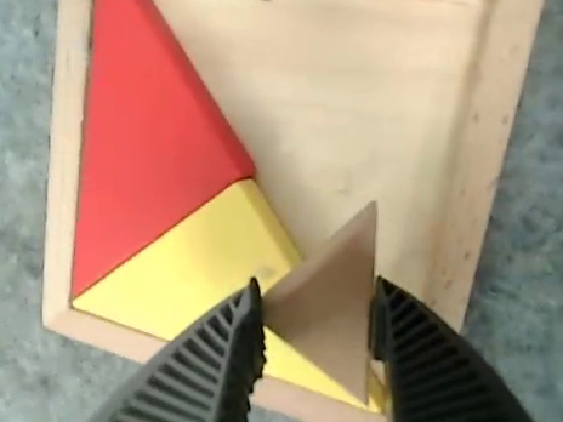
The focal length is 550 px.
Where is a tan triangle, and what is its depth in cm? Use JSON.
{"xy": [331, 331], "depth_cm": 12.5}
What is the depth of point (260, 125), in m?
0.161
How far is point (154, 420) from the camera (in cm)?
8.4
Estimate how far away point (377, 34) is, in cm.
14.6
